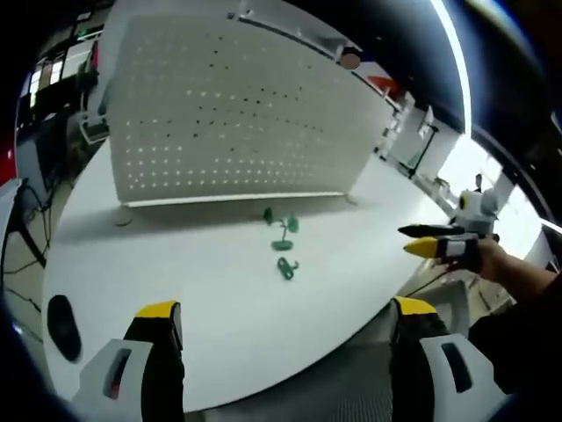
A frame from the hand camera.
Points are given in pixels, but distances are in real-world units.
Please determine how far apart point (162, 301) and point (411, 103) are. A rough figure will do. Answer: 583cm.
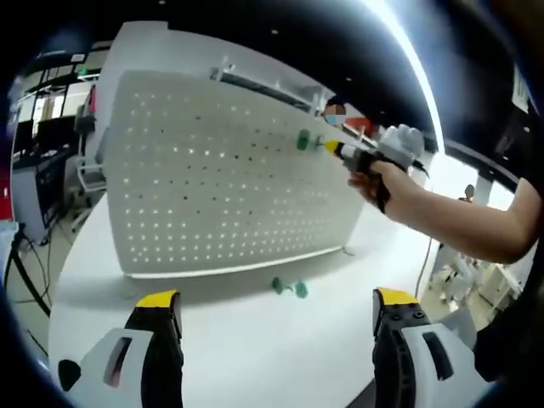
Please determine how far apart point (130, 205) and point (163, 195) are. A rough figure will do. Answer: 6cm.
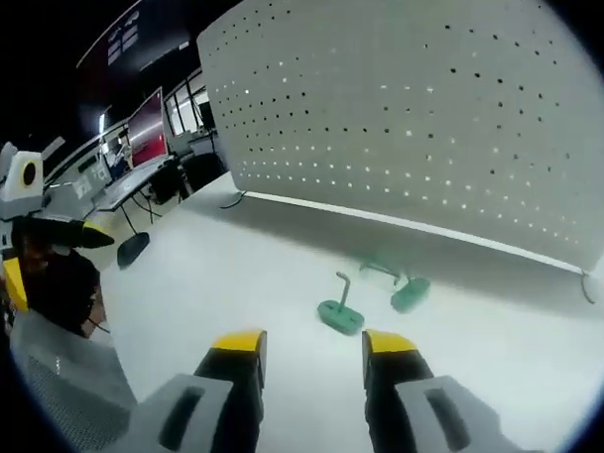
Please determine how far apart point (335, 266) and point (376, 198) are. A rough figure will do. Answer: 11cm.
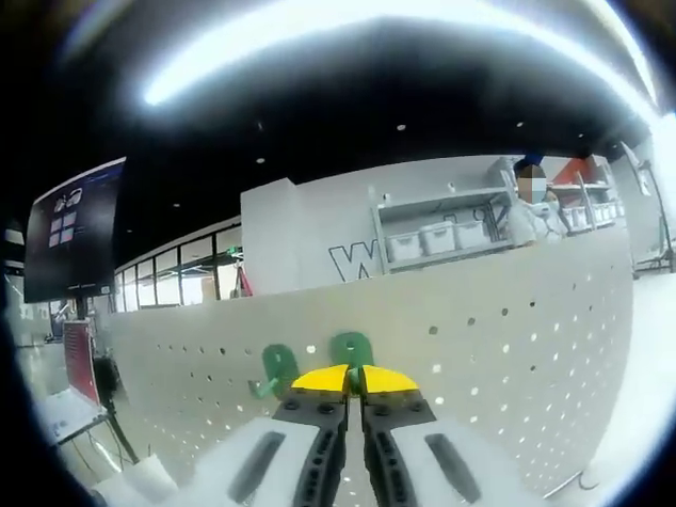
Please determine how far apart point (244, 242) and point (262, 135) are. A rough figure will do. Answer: 139cm.
